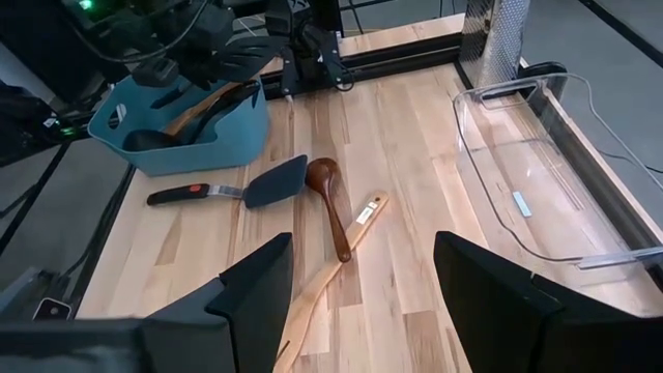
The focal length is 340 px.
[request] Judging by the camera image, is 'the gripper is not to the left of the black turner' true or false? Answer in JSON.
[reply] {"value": "true"}
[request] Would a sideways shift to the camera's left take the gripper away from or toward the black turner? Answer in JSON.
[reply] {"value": "toward"}
